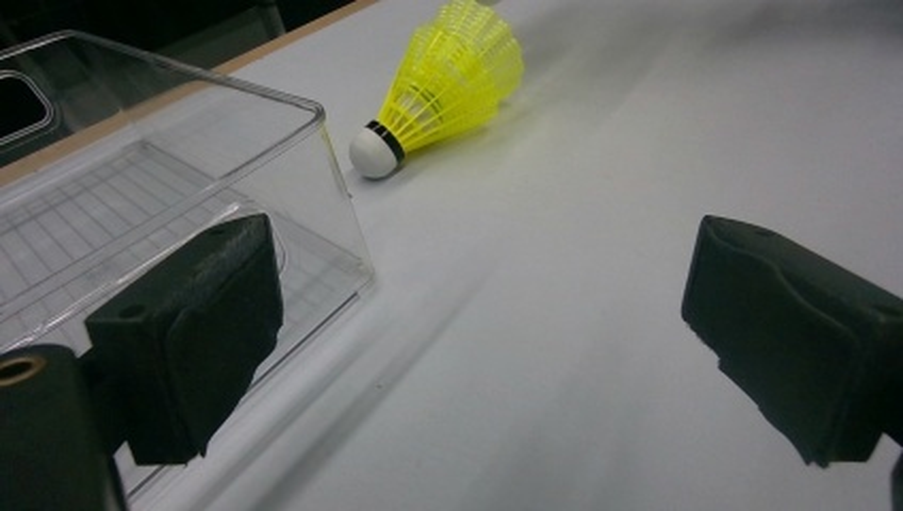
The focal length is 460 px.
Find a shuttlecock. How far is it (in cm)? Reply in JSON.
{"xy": [458, 73], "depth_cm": 24.9}
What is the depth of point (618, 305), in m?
0.173
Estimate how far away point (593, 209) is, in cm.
21.4
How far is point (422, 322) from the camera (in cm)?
18.0
